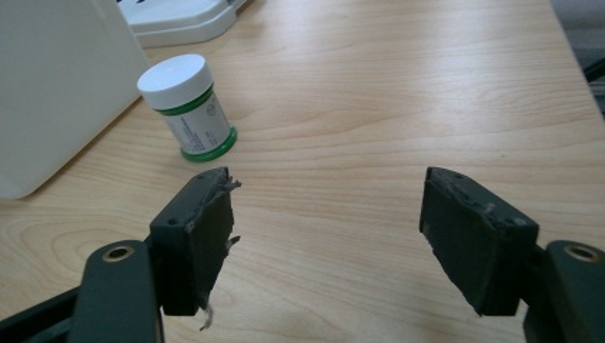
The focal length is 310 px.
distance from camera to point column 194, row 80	165 mm
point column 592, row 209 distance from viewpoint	123 mm
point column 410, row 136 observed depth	173 mm
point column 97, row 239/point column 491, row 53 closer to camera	Point column 97, row 239
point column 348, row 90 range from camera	217 mm
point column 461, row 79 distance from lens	199 mm
